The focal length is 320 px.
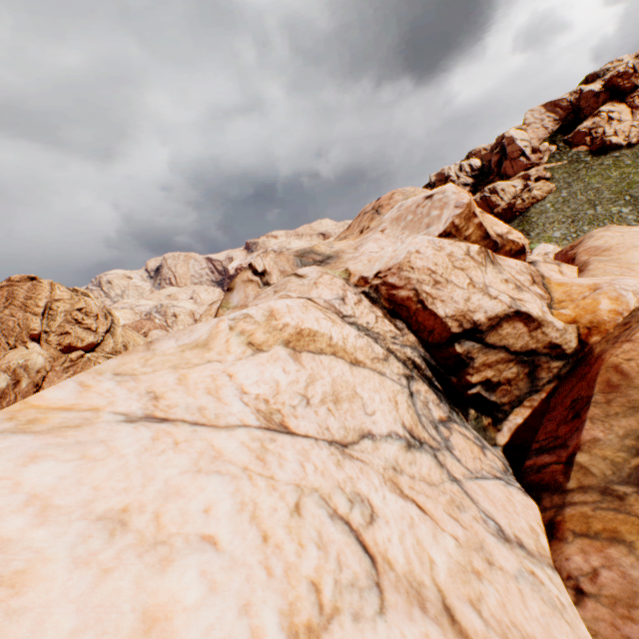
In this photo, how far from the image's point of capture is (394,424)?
29.9 ft

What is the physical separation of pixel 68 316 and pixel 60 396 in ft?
202

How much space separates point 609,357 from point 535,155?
76715 mm

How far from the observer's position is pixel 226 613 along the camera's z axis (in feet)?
10.6

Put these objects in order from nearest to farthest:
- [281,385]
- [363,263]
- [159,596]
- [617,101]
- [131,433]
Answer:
1. [159,596]
2. [131,433]
3. [281,385]
4. [363,263]
5. [617,101]

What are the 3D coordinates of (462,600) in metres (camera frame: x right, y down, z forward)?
(2.29, 4.50, 5.12)

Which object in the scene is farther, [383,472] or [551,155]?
[551,155]

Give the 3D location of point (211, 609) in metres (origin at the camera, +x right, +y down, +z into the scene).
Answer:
(-1.08, 2.89, 3.18)

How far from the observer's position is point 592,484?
26.7ft

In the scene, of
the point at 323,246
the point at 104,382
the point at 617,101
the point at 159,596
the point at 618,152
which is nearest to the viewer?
the point at 159,596

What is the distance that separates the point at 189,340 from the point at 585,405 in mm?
11888

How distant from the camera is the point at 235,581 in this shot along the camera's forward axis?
11.6 feet

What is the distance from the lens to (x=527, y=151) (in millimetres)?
68312

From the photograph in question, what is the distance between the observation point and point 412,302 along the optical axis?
13.1 m

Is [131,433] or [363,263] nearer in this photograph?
[131,433]

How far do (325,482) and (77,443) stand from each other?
13.1 ft

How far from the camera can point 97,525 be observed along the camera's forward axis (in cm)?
343

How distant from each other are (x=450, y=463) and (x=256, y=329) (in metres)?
6.81

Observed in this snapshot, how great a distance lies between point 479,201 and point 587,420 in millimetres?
70797

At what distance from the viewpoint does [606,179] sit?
5381 centimetres

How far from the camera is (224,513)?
419 centimetres

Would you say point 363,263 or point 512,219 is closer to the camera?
point 363,263

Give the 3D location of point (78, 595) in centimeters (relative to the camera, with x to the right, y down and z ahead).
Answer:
(-211, 241, 279)
